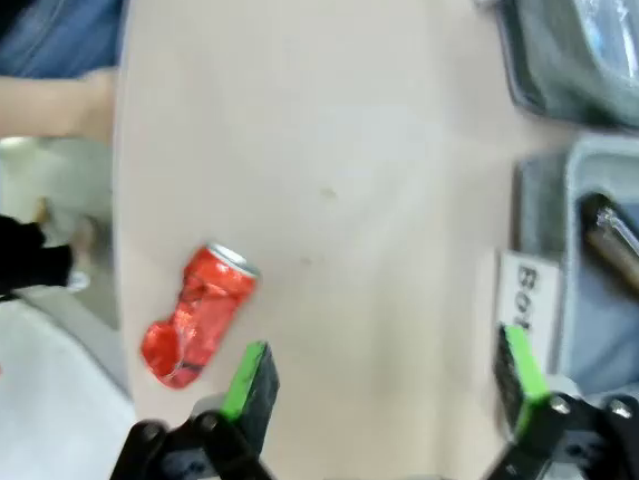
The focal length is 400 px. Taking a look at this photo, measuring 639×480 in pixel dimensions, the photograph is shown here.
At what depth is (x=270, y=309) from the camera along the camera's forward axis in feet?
1.118

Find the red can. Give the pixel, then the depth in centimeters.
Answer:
[197,317], 29.8 centimeters

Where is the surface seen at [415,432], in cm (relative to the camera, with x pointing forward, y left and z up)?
(35.0, -9.2, -18.4)

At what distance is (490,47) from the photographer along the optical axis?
0.319m

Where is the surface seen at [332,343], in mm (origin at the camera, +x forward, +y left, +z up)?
(343, -12, -89)

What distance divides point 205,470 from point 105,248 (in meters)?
1.251

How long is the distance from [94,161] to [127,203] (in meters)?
0.997

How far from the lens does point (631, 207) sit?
322 millimetres

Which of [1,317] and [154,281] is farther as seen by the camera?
[1,317]

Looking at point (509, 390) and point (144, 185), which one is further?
point (144, 185)

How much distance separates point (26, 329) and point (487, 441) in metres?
1.431

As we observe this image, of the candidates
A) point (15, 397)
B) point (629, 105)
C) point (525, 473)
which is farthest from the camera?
point (15, 397)

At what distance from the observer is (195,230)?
33.5 cm

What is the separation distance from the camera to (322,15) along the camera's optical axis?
317mm

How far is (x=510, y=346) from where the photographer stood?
11.5cm

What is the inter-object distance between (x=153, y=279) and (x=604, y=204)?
1.301 feet

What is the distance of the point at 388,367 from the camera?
1.131 ft

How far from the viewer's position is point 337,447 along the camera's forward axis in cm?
35.2
